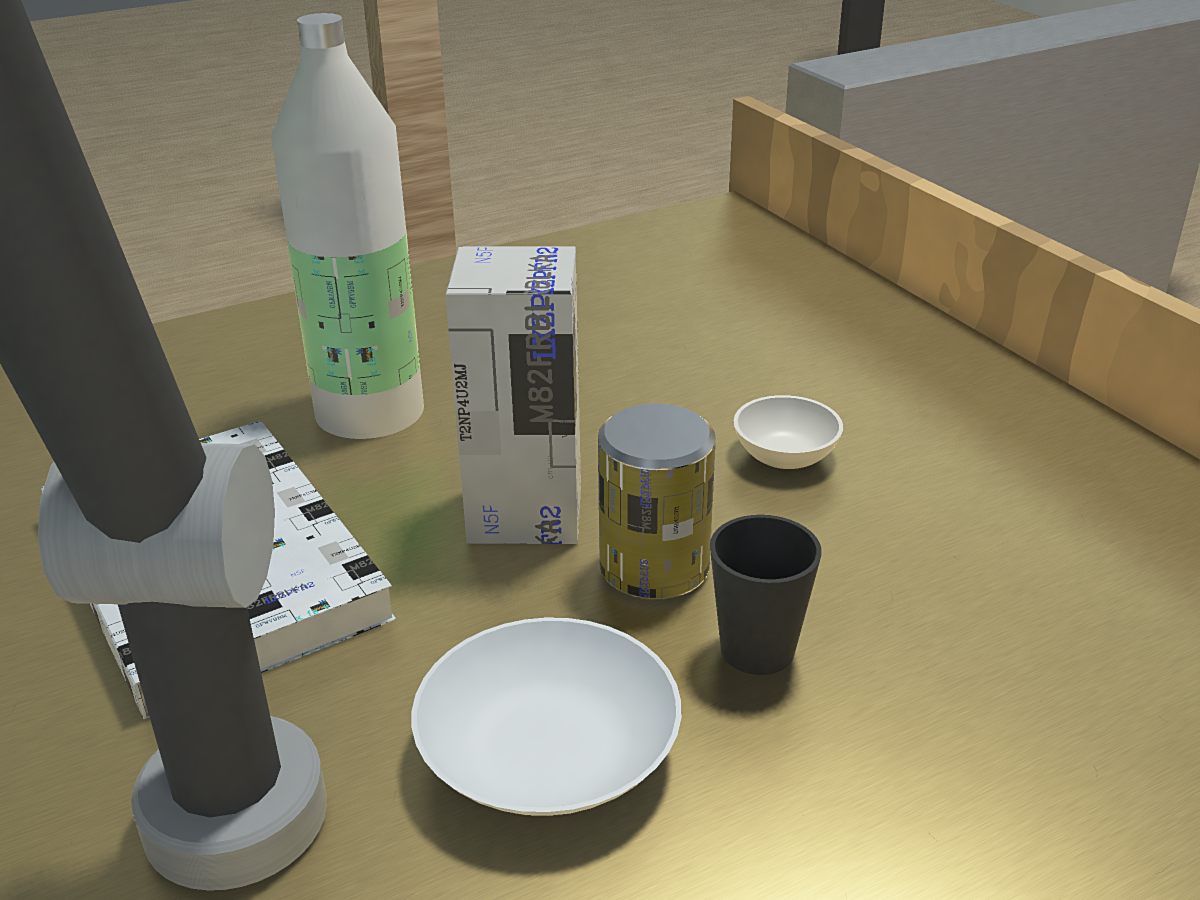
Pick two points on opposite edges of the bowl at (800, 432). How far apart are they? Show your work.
True span ≈ 7.9 cm
Edges: (736, 432), (841, 432)
Span in the image = 841 − 736 = 105 px
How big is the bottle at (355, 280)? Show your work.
True span ≈ 31.6 cm
Edges: (314, 14), (380, 436)
Span in the image = √((380 − 314)² + (436 − 14)²) = 427 px
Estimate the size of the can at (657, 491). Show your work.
True span ≈ 12.7 cm
Edges: (657, 403), (657, 599)
Span in the image = 599 − 403 = 196 px
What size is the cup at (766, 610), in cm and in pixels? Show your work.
True span ≈ 9.6 cm
Edges: (766, 515), (766, 674)
Span in the image = 674 − 515 = 159 px
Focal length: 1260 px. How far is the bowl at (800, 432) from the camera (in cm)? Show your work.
Depth = focal length × true span ÷ span in the image = 1260 × 7.9 ÷ 105 = 94.8 cm
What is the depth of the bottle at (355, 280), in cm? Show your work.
Depth = focal length × true span ÷ span in the image = 1260 × 31.6 ÷ 427 = 93.2 cm
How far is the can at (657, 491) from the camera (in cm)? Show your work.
Depth = focal length × true span ÷ span in the image = 1260 × 12.7 ÷ 196 = 81.6 cm
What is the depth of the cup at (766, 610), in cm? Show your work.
Depth = focal length × true span ÷ span in the image = 1260 × 9.6 ÷ 159 = 76.1 cm
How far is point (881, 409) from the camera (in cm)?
102.1
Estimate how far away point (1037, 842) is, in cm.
65.8
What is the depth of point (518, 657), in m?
0.754
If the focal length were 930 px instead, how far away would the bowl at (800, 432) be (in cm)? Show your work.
Depth = focal length × true span ÷ span in the image = 930 × 7.9 ÷ 105 = 70.0 cm
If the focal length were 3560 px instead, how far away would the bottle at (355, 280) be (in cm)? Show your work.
Depth = focal length × true span ÷ span in the image = 3560 × 31.6 ÷ 427 = 263.5 cm
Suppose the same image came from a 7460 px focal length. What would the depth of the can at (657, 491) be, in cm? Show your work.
Depth = focal length × true span ÷ span in the image = 7460 × 12.7 ÷ 196 = 483.4 cm
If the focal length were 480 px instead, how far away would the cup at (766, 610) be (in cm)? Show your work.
Depth = focal length × true span ÷ span in the image = 480 × 9.6 ÷ 159 = 29.0 cm
